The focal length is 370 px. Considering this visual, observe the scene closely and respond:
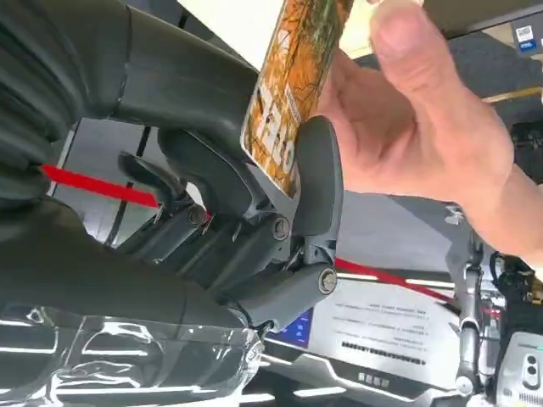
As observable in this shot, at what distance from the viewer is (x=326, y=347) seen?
7.279m

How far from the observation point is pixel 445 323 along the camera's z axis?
6233mm

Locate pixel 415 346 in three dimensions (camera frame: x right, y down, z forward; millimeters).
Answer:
(2594, 2580, 6365)

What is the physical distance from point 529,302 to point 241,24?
5.584ft

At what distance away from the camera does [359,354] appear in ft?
22.408

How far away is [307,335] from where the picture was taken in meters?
7.612

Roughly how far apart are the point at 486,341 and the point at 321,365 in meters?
5.656

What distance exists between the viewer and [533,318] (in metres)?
1.491

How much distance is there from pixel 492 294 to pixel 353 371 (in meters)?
5.715

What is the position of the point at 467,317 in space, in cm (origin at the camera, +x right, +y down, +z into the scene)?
(97.0, 56.7, 172.9)

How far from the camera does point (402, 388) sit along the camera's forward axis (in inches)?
242.60

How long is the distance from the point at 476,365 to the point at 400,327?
5.432 m

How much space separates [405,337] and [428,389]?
0.921 m

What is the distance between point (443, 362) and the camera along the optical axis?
237.23 inches

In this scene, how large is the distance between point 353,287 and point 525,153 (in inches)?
227.99

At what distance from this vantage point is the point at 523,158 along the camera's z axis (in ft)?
5.995

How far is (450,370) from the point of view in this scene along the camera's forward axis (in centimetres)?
592.6

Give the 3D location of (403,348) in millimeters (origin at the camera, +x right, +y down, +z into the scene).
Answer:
(2408, 2641, 6460)
